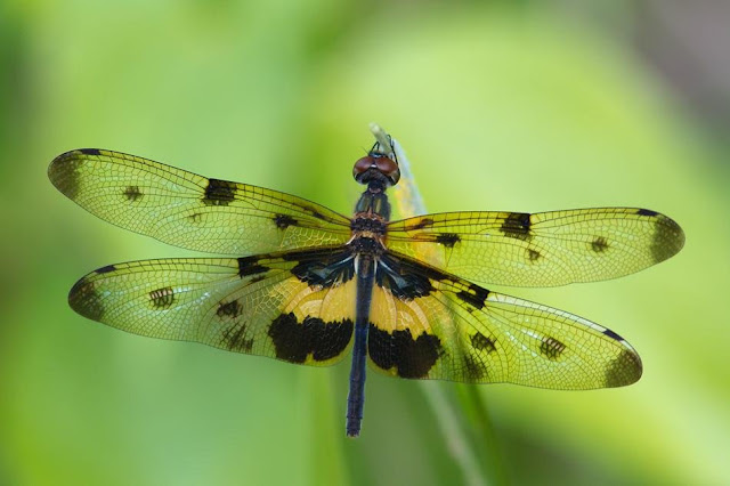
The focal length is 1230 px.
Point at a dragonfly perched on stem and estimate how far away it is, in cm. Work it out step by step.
Position in the image: (358, 275)
Endpoints: (53, 179), (668, 257)
Apparent size = √((668 - 53)² + (257 - 179)²) = 620 px
Physical size ≈ 6.9 cm
Distance from the camera = focal length · physical size / apparent size = 1230 · 6.9 / 620 = 13.7 cm
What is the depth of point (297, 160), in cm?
17.8
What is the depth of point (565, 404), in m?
0.149
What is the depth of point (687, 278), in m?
0.158
